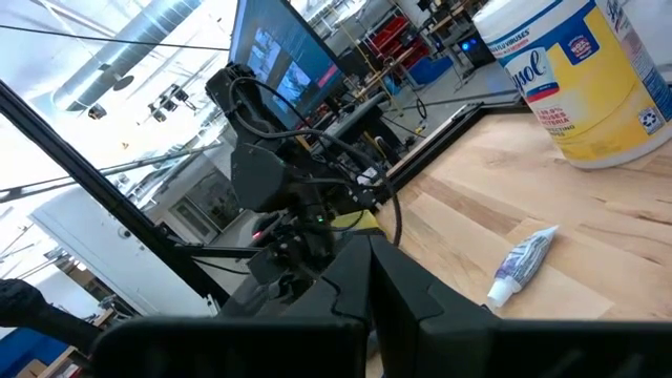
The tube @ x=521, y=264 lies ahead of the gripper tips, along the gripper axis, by 0.181m.
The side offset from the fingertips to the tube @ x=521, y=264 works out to 0.165m to the right.
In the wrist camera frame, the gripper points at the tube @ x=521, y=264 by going down.
